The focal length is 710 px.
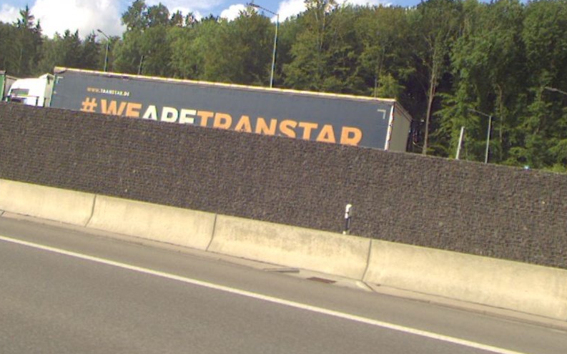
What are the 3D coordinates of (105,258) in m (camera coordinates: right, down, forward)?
(-3.03, 1.33, 11.89)

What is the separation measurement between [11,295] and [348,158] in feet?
44.5

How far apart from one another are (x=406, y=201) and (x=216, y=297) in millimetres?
11165

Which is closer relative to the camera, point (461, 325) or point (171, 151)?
point (461, 325)

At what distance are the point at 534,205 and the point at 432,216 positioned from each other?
262cm

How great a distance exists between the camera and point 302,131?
2336 centimetres

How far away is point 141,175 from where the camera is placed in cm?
2224

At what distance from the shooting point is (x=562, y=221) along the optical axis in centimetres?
1803

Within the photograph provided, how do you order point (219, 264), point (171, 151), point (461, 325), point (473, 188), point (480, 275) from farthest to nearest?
1. point (171, 151)
2. point (473, 188)
3. point (219, 264)
4. point (480, 275)
5. point (461, 325)

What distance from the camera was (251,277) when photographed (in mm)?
12029

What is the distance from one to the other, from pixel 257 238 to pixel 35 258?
4834 mm

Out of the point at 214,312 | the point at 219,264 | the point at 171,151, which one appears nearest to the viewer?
the point at 214,312

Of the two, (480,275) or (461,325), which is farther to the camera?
(480,275)

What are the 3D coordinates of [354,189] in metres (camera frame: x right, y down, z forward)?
(1.98, 0.34, 20.11)

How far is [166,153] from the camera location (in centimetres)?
2202

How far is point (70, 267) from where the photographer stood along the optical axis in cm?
1019

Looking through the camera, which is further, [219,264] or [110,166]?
[110,166]

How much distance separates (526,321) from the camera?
431 inches

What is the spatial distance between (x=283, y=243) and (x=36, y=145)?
1310cm

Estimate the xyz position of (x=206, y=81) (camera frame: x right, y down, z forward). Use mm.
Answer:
(-2706, -3209, 24574)

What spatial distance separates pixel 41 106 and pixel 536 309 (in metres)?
18.0

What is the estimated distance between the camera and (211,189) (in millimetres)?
21504

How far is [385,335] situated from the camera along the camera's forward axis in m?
8.27
